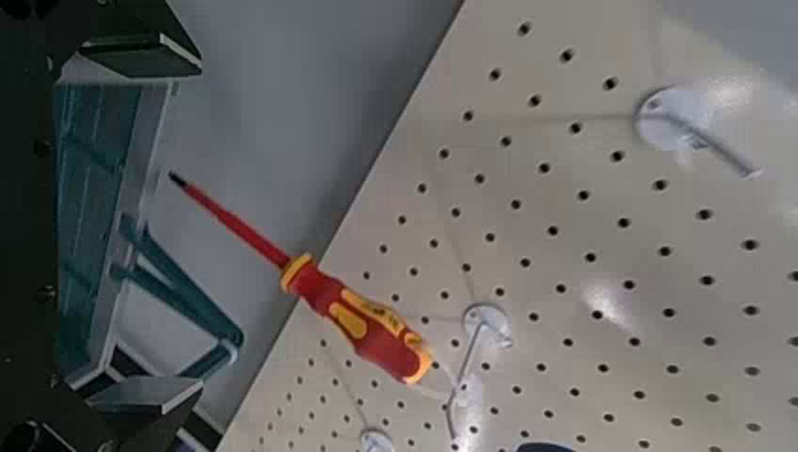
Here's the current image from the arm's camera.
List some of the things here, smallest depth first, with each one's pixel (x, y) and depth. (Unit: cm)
1. red yellow screwdriver: [377, 334], 22.5 cm
2. white pegboard: [652, 304], 25.4 cm
3. white metal hook: [488, 321], 29.6 cm

